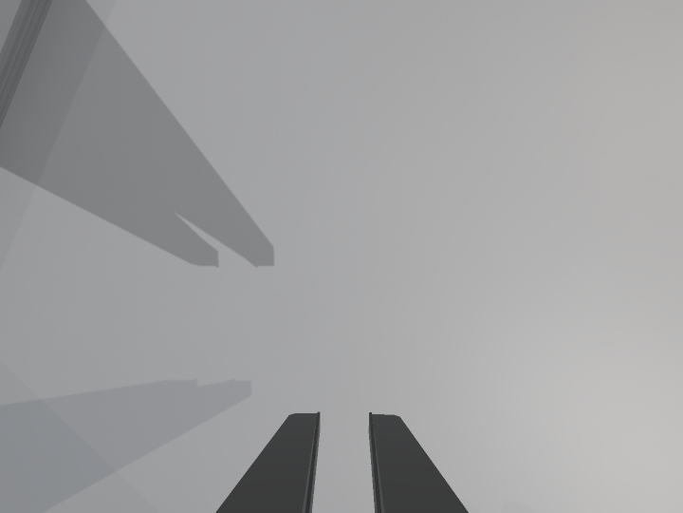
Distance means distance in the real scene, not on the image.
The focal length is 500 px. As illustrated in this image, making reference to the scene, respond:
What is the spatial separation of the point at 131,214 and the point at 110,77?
0.04 m

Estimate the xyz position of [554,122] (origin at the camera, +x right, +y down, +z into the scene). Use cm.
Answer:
(6.0, -3.8, 14.0)

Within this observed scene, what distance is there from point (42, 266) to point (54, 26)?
67 millimetres

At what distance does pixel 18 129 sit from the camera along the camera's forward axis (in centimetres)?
13.9

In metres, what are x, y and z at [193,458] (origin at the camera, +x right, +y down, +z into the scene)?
(-0.047, 0.064, 0.158)

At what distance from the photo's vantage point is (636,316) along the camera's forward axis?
0.493 feet

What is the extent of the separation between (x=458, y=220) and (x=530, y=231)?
0.070ft

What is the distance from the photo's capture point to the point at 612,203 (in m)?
0.14

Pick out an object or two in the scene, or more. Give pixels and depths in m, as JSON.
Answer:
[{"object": "tray", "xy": [341, 248], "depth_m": 0.146}]

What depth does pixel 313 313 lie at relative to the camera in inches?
5.88

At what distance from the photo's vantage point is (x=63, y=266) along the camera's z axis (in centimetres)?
14.6

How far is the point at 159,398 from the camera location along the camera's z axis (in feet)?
0.51

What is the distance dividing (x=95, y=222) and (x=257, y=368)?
0.06 meters

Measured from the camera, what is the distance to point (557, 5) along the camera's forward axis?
0.13 m

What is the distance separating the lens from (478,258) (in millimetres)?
147

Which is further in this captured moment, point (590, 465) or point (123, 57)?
point (590, 465)
